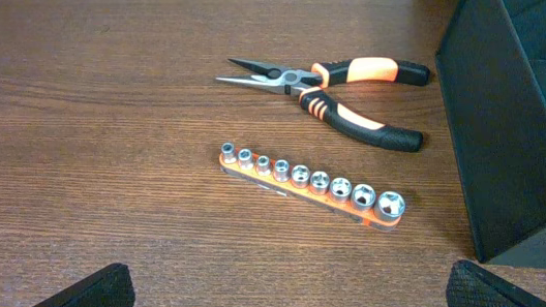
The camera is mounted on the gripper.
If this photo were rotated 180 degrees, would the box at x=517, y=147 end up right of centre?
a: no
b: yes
a
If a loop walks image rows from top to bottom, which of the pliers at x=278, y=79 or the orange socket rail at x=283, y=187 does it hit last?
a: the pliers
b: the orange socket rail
b
